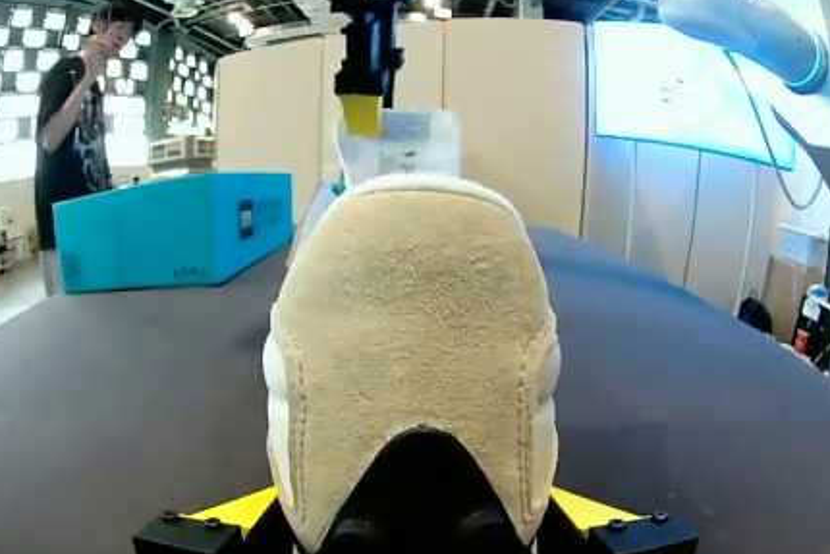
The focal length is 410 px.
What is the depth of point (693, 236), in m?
2.099
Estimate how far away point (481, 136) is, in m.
2.052
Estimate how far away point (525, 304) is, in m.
0.080
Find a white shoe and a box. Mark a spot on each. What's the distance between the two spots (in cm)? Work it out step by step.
White shoe: at (410, 317), depth ≈ 7.9 cm
Box: at (192, 230), depth ≈ 43.1 cm
Difference across the image ≈ 30.1 cm
Depth difference = 43.1 − 7.9 = 35.2 cm
Distance = √(difference across the image² + depth difference²) = √(30.1² + 35.2²) = 46.3 cm
